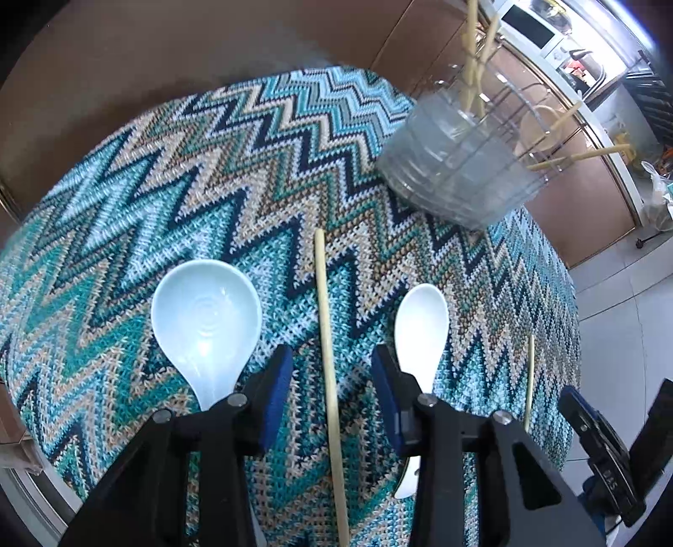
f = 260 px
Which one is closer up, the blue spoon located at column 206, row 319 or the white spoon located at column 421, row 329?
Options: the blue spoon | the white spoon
the blue spoon

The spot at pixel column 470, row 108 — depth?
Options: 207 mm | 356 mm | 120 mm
120 mm

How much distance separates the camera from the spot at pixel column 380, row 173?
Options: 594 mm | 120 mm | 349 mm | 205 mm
205 mm

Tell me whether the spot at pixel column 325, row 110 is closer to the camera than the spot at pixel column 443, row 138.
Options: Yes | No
No

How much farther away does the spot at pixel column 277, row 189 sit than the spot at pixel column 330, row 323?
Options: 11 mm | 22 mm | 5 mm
22 mm

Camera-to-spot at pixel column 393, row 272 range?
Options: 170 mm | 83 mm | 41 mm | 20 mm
170 mm

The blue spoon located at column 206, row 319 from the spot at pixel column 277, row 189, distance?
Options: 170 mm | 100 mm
100 mm

